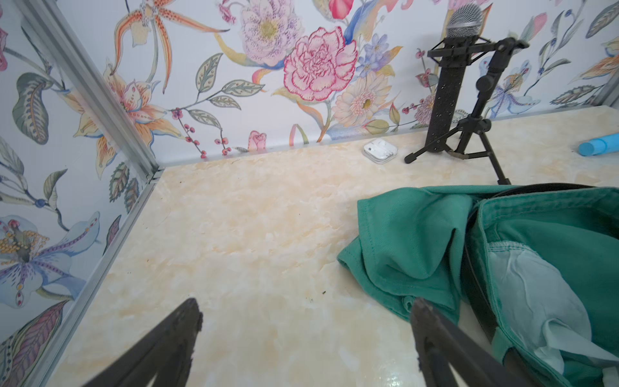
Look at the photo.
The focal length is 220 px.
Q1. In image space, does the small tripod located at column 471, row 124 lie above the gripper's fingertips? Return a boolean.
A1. true

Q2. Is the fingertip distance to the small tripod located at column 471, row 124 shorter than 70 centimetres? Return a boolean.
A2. true

